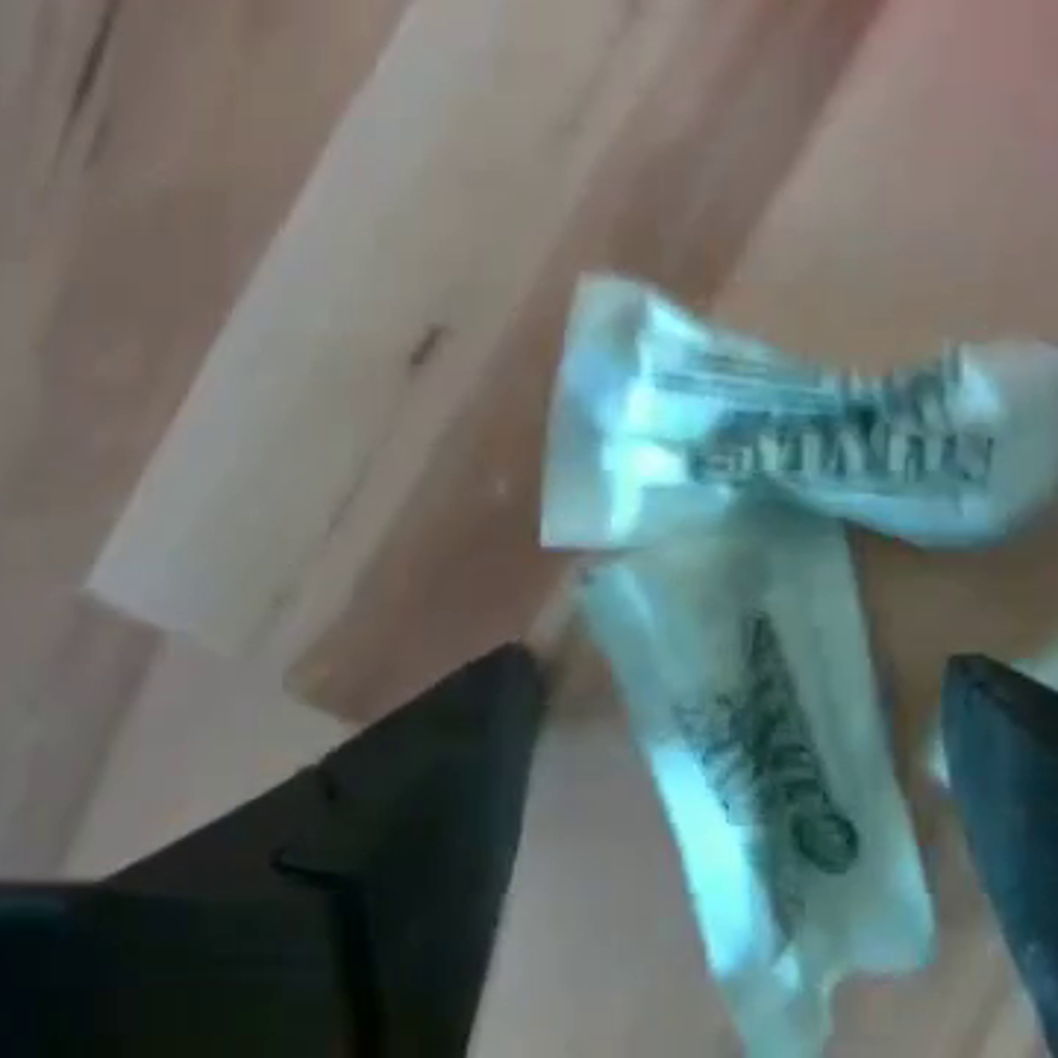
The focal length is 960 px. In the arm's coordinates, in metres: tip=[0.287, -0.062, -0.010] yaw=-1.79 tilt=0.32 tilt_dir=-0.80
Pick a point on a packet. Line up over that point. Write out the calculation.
Packet: at (727, 621)
Where the gripper would land: (753, 703)
Gap right in the picture ≈ -0.004 m
Gap up in the picture ≈ 0.009 m
Picture right, in the arm's axes = (cos(yaw), sin(yaw)) = (cos(-1.79), sin(-1.79)) = (-0.217, -0.976)
Picture up, in the arm's axes = (-sin(yaw), cos(yaw)) = (0.976, -0.217)
Move = gap right × picture right + gap up × picture up = -0.004 × (-0.217, -0.976) + 0.009 × (0.976, -0.217) = (0.010, 0.002) m
Target = tip + move = (0.287, -0.062) + (0.010, 0.002) = (0.297, -0.060) m
Distance to move = √(0.010² + 0.002²) = 0.010 m
Lined up before moving (within 0.02 m)? 0.010 < 0.02, so yes
